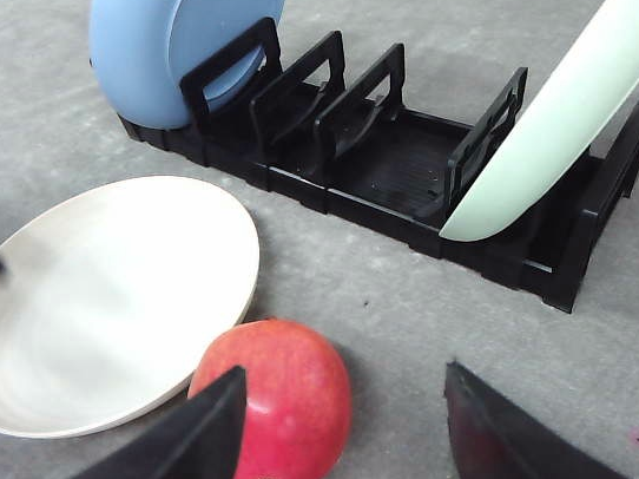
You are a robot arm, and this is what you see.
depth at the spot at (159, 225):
0.42 m
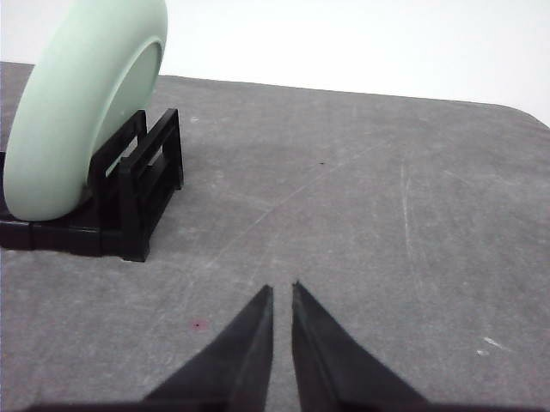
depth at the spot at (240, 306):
0.27 m
